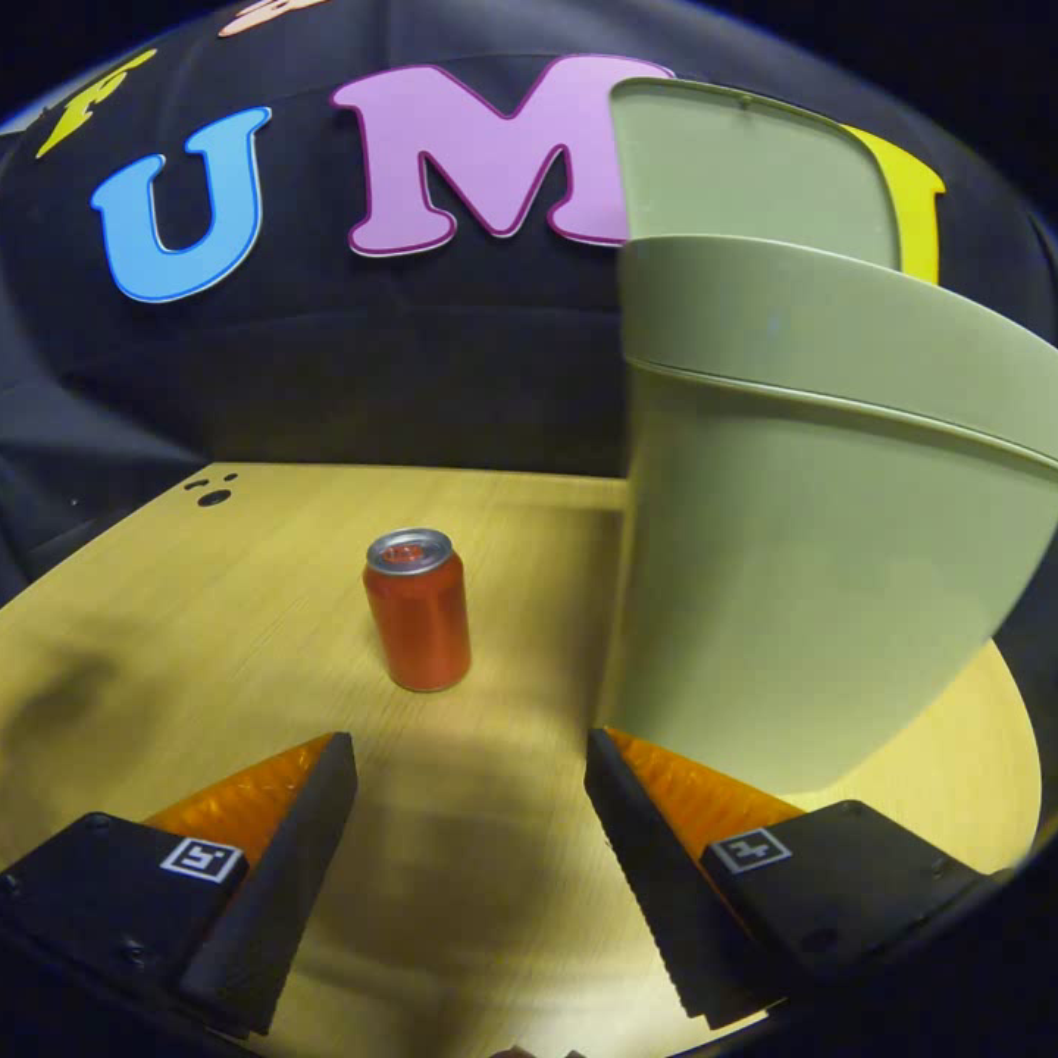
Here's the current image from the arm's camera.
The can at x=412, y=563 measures 6.0 centimetres across.
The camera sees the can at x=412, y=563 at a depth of 28.9 centimetres.
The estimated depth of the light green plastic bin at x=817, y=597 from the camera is 12.3 centimetres.
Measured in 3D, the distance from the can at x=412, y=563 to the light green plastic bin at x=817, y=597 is 22.2 centimetres.
